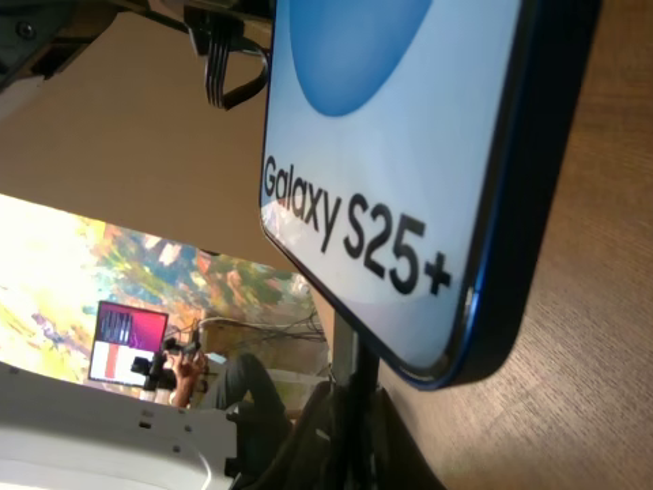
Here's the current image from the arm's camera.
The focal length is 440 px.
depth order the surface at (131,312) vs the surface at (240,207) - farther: surface at (131,312)
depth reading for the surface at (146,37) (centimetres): 72
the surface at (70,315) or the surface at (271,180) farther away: surface at (70,315)
